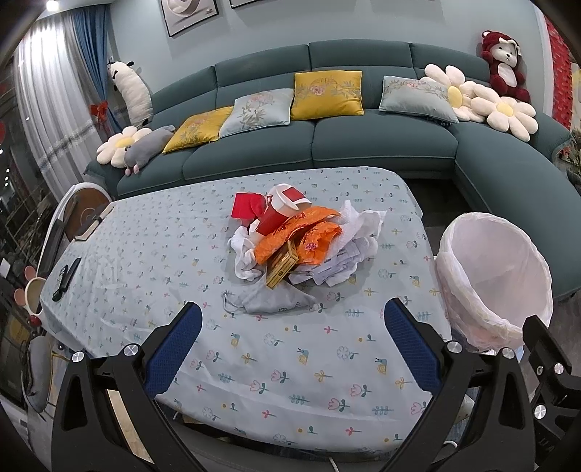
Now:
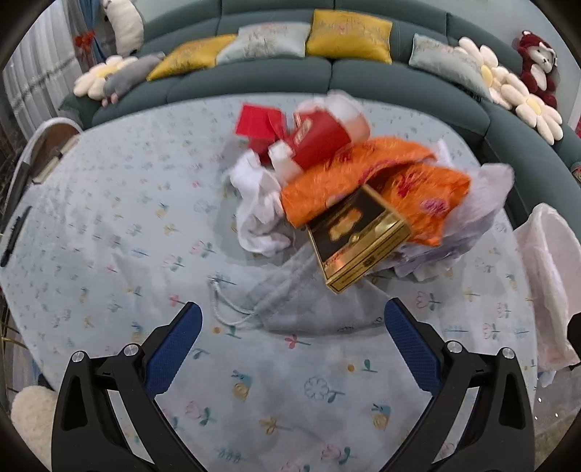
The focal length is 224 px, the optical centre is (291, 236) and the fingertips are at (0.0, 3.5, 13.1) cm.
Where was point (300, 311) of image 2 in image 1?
[261, 302]
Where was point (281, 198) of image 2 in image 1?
[253, 251]
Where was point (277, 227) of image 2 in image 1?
[255, 266]
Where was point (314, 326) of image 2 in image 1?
[267, 308]
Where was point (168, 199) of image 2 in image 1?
[197, 256]
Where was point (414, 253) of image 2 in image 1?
[318, 270]
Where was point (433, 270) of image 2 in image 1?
[336, 279]
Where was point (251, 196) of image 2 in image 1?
[239, 252]
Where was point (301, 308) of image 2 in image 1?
[262, 300]
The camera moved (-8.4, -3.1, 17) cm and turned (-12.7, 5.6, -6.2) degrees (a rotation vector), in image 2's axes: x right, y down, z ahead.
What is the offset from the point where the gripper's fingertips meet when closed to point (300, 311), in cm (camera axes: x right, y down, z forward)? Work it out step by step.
Match in image 1: (261, 302)
Lens distortion: small
With the camera's turn undone = (261, 302) rotated by (12.7, -5.6, 6.2) degrees = (236, 247)
Parallax in x = 236 - 300 = -64 px
Pixels from centre = 236 - 291 = -55 px
Depth = (focal length × move right - pixels from centre × move ahead) / parallax = (224 × (-8.4) - (-55) × 17) / (-64) = (-1881.6 - (-935)) / (-64) = -946.6 / (-64) = 14.8 cm
Right of the camera ≈ 0.6 cm
Down from the camera ≈ 5.2 cm
Offset = (right, down, depth) - fingertips = (0.6, 5.2, 14.8) - (0.0, 3.5, 13.1) = (0.6, 1.7, 1.7) cm
Would closing now pinch that exact spot? no
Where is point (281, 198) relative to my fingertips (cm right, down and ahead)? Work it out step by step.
Match in image 1: (253, 251)
Lens distortion: small
With the camera's turn undone = (253, 251) rotated by (12.7, -5.6, 6.2) degrees = (231, 195)
Parallax in x = 231 - 281 = -50 px
Pixels from centre = 231 - 291 = -60 px
Depth = (focal length × move right - pixels from centre × move ahead) / parallax = (224 × (-8.4) - (-60) × 17) / (-50) = (-1881.6 - (-1020)) / (-50) = -861.6 / (-50) = 17.2 cm
Right of the camera = (x - centre x) × depth / focal length = (281 - 291) × 17.2 / 224 = -0.8 cm
Down from the camera = (y - centre y) × depth / focal length = (198 - 236) × 17.2 / 224 = -2.9 cm
Offset = (right, down, depth) - fingertips = (-0.8, -2.9, 17.2) - (0.0, 3.5, 13.1) = (-0.8, -6.4, 4.1) cm
Would closing now pinch that exact spot? no
